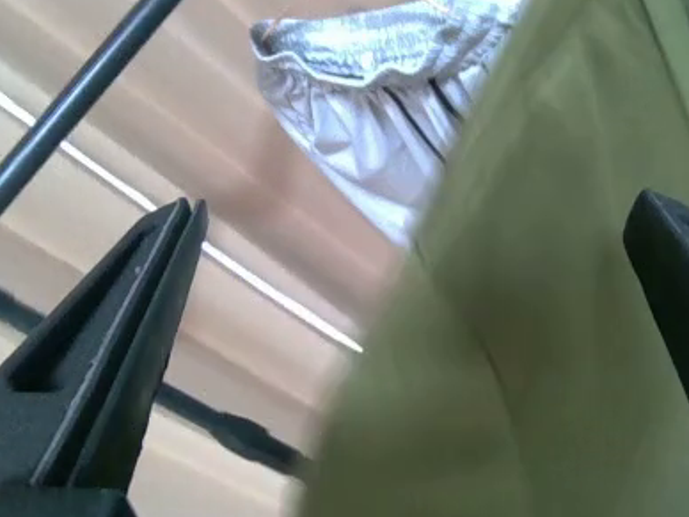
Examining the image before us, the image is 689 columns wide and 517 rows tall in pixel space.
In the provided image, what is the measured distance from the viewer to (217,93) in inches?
26.75

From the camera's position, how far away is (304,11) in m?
0.697

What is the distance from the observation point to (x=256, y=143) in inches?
28.77

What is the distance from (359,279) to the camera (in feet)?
2.883

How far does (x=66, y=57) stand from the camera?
0.604m

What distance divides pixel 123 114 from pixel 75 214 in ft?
0.394

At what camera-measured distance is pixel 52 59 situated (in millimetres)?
599

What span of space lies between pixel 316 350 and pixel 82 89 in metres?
0.514

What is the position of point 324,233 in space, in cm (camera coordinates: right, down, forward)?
(-2.8, -3.7, 83.0)

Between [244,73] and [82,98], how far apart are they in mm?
285

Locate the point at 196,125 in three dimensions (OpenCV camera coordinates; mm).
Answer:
(-171, -155, 676)

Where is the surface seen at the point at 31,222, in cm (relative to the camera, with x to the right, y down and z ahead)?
(-33.1, -3.8, 62.6)

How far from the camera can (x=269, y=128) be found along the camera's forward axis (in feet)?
2.424

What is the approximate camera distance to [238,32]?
0.668 m

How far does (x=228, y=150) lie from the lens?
2.320 ft

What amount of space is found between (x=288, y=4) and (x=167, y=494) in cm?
68.2

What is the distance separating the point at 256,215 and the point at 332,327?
0.214 meters

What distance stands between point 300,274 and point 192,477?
33.5 centimetres
